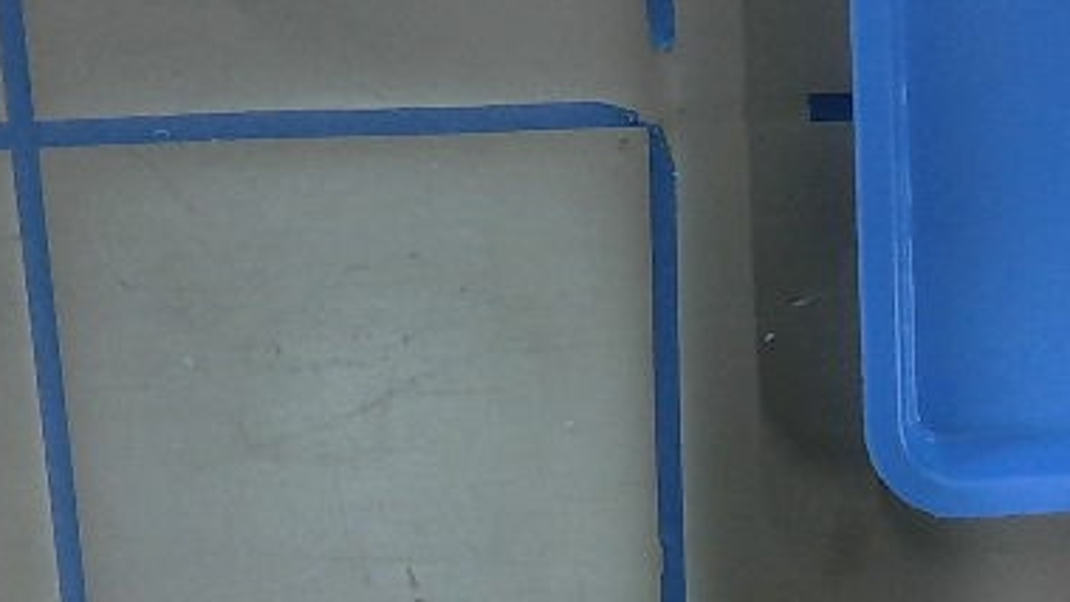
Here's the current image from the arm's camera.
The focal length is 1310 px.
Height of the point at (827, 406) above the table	0 millimetres
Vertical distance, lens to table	500 millimetres
